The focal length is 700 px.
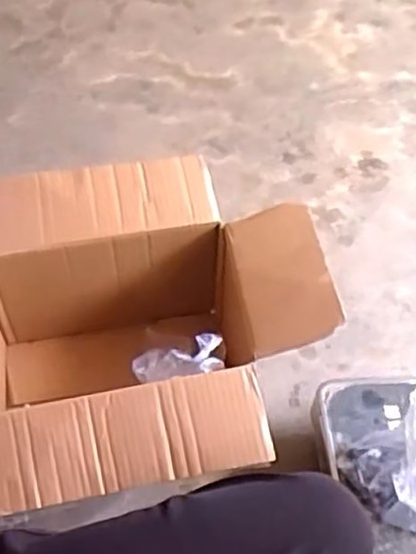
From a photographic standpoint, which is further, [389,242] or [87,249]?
[389,242]

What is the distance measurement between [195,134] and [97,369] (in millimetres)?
535

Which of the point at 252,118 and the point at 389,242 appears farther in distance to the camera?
the point at 252,118

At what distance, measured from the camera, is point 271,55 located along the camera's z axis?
59.21 inches

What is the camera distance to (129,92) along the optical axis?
55.40 inches

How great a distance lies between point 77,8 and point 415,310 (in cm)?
103.4

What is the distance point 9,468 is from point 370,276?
2.159ft

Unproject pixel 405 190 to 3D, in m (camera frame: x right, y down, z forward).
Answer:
(0.341, -0.146, 1.253)

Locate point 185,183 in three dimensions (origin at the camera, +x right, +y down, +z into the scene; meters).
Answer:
(-0.032, -0.125, 0.968)

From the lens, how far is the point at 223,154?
51.58 inches

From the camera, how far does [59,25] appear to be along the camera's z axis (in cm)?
155.3

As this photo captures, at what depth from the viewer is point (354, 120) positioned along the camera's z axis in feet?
4.491

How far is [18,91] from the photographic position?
1.429 m

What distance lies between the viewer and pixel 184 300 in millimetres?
1017

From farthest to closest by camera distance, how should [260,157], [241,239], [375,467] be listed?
1. [260,157]
2. [241,239]
3. [375,467]

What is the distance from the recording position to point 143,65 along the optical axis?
1.459 m

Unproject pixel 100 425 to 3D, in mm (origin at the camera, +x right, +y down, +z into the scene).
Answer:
(-119, 165, 756)

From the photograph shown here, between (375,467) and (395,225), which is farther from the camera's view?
(395,225)

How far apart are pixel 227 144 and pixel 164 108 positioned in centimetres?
15.5

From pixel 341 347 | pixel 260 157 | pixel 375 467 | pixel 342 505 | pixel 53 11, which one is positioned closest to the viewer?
pixel 342 505

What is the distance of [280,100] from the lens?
1417 mm

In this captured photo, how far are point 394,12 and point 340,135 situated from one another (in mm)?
435

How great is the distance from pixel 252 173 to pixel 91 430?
2.192ft
